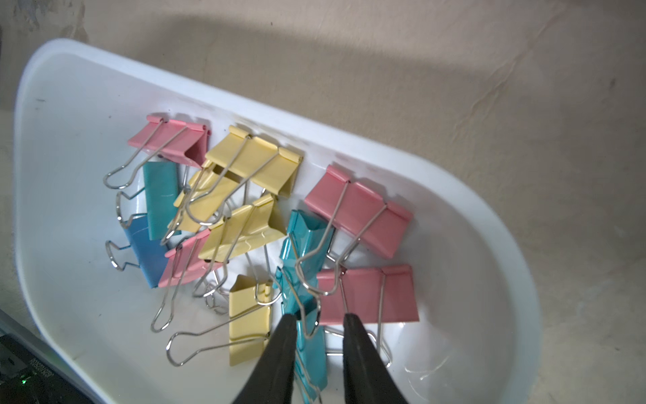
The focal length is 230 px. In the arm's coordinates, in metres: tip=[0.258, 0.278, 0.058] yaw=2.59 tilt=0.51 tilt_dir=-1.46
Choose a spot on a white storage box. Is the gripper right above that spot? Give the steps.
White storage box: pixel (84, 131)
Where the gripper would land: (339, 293)
Gap right in the image ≈ -0.161 m
Gap up in the image ≈ 0.086 m
Image right, in the arm's axes = (cos(yaw), sin(yaw)) = (cos(2.59), sin(2.59)) = (-0.852, 0.524)
Image up, in the arm's axes = (-sin(yaw), cos(yaw)) = (-0.524, -0.852)
Move = gap right × image right + gap up × image up = -0.161 × (-0.852, 0.524) + 0.086 × (-0.524, -0.852) = (0.092, -0.158) m
Target = tip + move = (0.258, 0.278) + (0.092, -0.158) = (0.350, 0.120) m
Distance to move = √(0.092² + (-0.158)²) = 0.183 m
Lined up (within 0.02 m)? 0.183 ≥ 0.02, so no
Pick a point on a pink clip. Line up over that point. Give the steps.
Pink clip: pixel (185, 150)
Where the gripper would land: (339, 293)
Gap right in the image ≈ -0.102 m
Gap up in the image ≈ 0.076 m
Image right, in the arm's axes = (cos(yaw), sin(yaw)) = (cos(2.59), sin(2.59)) = (-0.852, 0.524)
Image up, in the arm's axes = (-sin(yaw), cos(yaw)) = (-0.524, -0.852)
Move = gap right × image right + gap up × image up = -0.102 × (-0.852, 0.524) + 0.076 × (-0.524, -0.852) = (0.047, -0.118) m
Target = tip + move = (0.258, 0.278) + (0.047, -0.118) = (0.305, 0.160) m
Distance to move = √(0.047² + (-0.118)²) = 0.127 m
Lined up already (within 0.02 m)? 0.127 ≥ 0.02, so no
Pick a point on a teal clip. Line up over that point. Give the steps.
Teal clip: pixel (160, 171)
Where the gripper would land: (339, 293)
Gap right in the image ≈ -0.129 m
Gap up in the image ≈ 0.063 m
Image right, in the arm's axes = (cos(yaw), sin(yaw)) = (cos(2.59), sin(2.59)) = (-0.852, 0.524)
Image up, in the arm's axes = (-sin(yaw), cos(yaw)) = (-0.524, -0.852)
Move = gap right × image right + gap up × image up = -0.129 × (-0.852, 0.524) + 0.063 × (-0.524, -0.852) = (0.077, -0.121) m
Target = tip + move = (0.258, 0.278) + (0.077, -0.121) = (0.335, 0.157) m
Distance to move = √(0.077² + (-0.121)²) = 0.143 m
Lined up already (within 0.02 m)? 0.143 ≥ 0.02, so no
